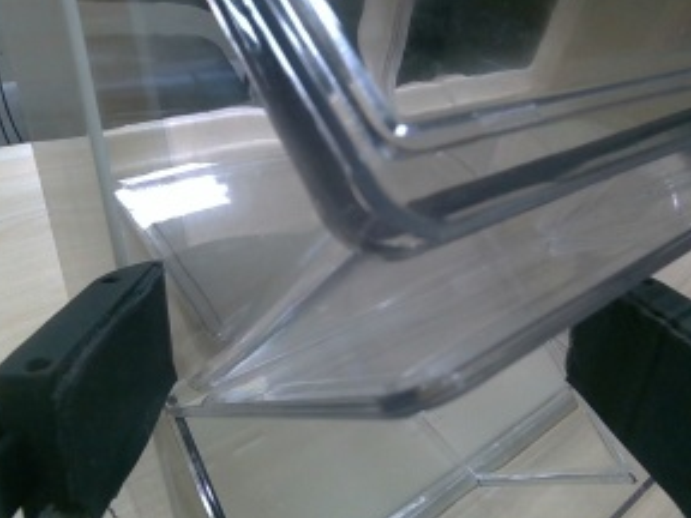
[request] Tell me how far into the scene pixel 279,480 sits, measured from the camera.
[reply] About 229 mm.
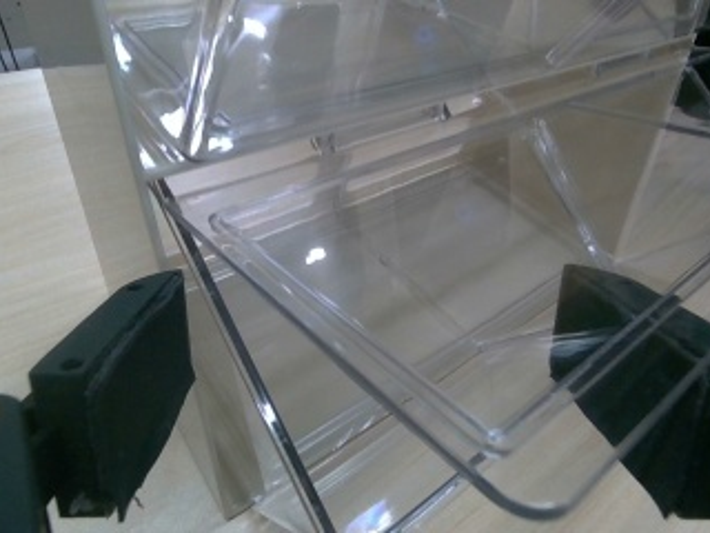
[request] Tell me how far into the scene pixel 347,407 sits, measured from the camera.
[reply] About 206 mm.
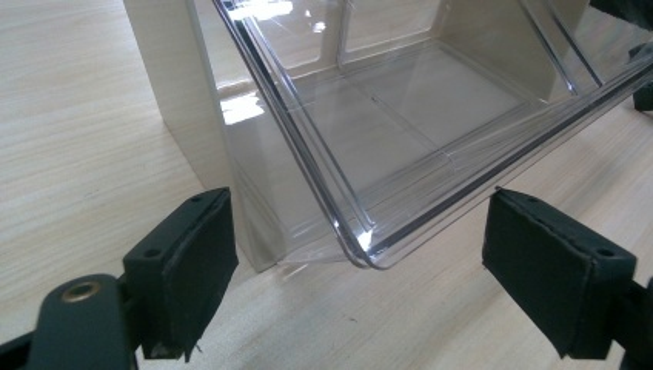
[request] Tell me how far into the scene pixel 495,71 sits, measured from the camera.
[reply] About 293 mm.
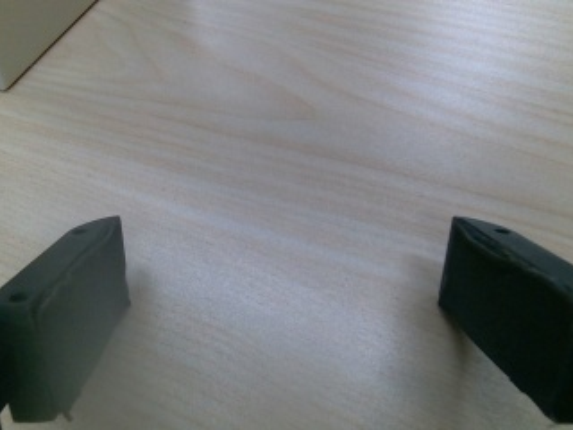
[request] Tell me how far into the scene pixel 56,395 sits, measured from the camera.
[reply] About 62 mm.
